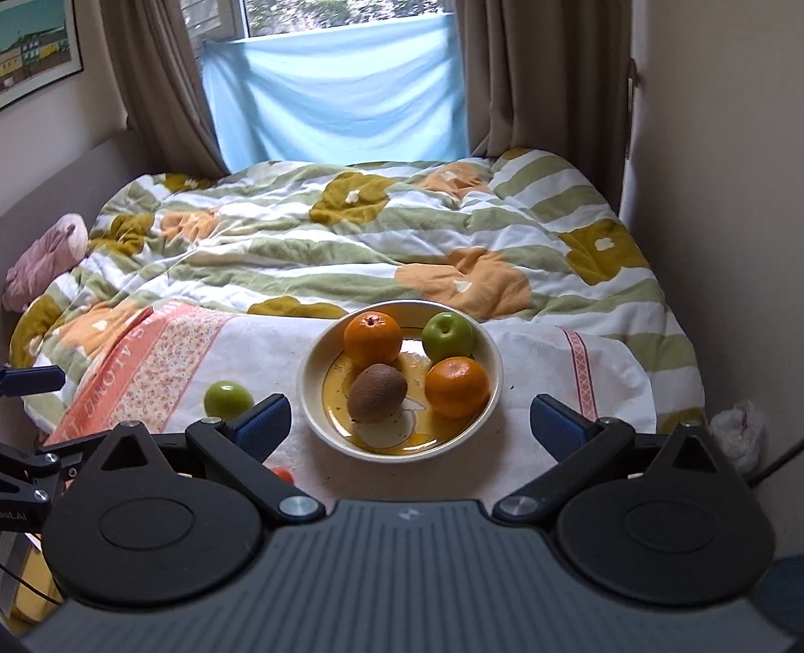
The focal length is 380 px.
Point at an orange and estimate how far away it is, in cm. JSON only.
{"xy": [456, 384], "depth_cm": 31.8}
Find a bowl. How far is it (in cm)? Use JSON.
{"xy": [411, 314], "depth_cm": 42.8}
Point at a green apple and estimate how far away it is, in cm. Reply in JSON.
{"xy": [447, 336], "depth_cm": 35.9}
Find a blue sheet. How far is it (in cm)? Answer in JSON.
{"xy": [372, 91], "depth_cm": 133.9}
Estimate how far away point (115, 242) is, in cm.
96.9
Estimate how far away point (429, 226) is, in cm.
88.4
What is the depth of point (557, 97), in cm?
101.8
